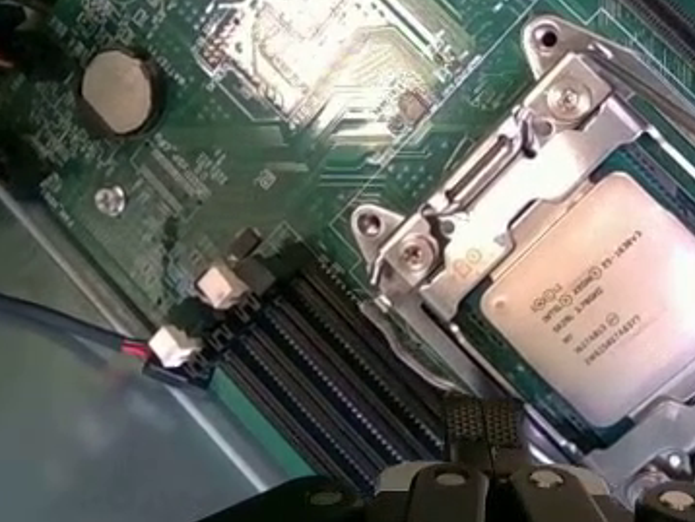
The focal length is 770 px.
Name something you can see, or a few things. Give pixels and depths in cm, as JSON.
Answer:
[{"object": "round coin battery", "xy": [119, 90], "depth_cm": 18.5}, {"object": "green motherboard", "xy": [286, 4], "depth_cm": 16.9}, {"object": "cpu", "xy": [618, 297], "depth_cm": 14.8}]

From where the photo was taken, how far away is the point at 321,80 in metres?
0.170

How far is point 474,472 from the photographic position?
116 mm

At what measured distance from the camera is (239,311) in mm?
174

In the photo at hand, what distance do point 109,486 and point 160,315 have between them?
48 mm

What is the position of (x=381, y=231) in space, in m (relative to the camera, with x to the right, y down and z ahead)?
(0.008, -0.007, 0.171)

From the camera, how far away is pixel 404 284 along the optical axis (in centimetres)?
17.0

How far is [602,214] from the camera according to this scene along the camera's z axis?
0.477 ft

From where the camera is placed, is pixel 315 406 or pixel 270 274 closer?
pixel 270 274

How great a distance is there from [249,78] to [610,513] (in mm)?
120

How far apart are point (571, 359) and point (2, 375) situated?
0.385ft

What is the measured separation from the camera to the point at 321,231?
0.178m

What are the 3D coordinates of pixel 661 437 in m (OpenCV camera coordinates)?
(0.063, 0.036, 0.152)

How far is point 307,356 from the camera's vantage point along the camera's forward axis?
0.603 ft

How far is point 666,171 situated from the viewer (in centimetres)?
14.2

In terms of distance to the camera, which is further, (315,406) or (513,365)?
(315,406)

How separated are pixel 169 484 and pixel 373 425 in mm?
46
